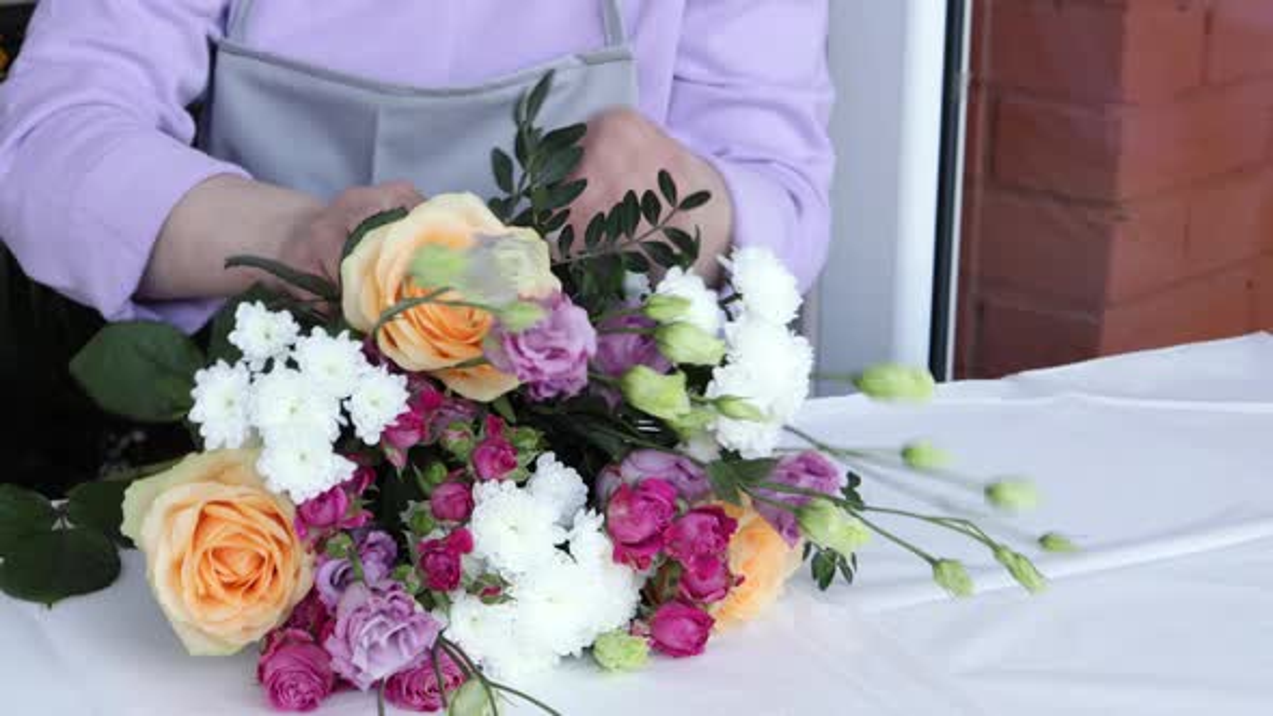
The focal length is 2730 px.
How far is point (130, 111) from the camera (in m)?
1.528
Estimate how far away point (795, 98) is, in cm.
167.8
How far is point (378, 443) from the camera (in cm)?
118.1
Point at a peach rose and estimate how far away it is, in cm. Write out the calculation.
Position in the image: (432, 322)
Edge pixels: (413, 210), (460, 393)
Size in pixels = sqrt((460 - 413)**2 + (393 - 210)**2) = 189 px
True size ~ 8.0 cm
Distance = focal length * true size / size in pixels = 2730 * 8.0 / 189 = 115.6 cm
